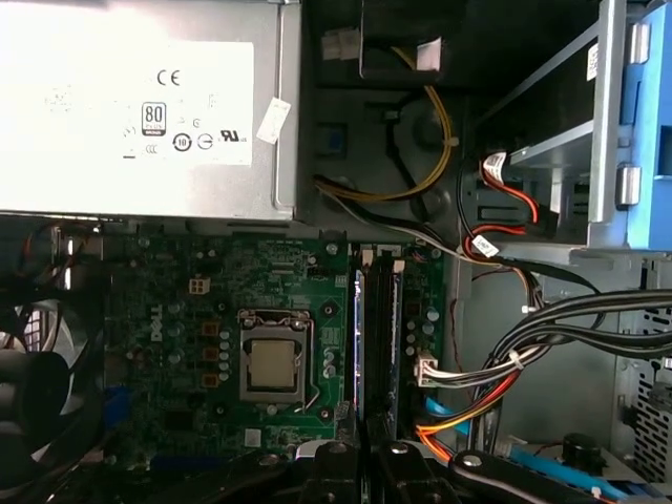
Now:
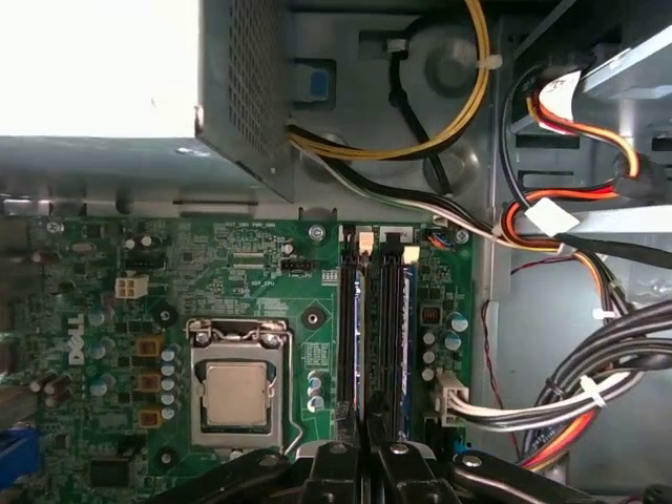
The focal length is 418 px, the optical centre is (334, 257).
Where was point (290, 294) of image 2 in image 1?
[312, 292]
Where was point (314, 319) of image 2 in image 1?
[329, 311]
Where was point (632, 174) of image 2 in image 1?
[534, 221]
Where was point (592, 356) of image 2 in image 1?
[518, 336]
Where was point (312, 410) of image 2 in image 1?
[326, 376]
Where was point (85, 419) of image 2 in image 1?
[162, 381]
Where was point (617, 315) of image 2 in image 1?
[537, 309]
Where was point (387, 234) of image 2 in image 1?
[383, 251]
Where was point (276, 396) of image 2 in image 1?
[301, 365]
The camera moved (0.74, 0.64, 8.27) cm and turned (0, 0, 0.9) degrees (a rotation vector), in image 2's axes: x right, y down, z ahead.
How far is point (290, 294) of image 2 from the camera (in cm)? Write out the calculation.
Same point in image 1: (312, 292)
Lens distortion: small
Without the rotation = (312, 292) rotated by (0, 0, -0.9) degrees = (313, 292)
Disparity in x = 313 - 290 = 23 px
Pixels from centre = 313 - 334 = -21 px
Depth = (focal length · move right - pixels from centre · move ahead) / disparity = (418 · 0.74 - (-21) · 8.27) / 23 = (309.32 - (-173.67)) / 23 = 482.99 / 23 = 21.0 cm
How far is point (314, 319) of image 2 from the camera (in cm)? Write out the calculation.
Same point in image 1: (329, 311)
Lens distortion: small
Without the rotation = (329, 311) rotated by (0, 0, -0.9) degrees = (330, 311)
Disparity in x = 330 - 314 = 16 px
Pixels from centre = 330 - 334 = -4 px
Depth = (focal length · move right - pixels from centre · move ahead) / disparity = (418 · 0.74 - (-4) · 8.27) / 16 = (309.32 - (-33.08)) / 16 = 342.4 / 16 = 21.4 cm
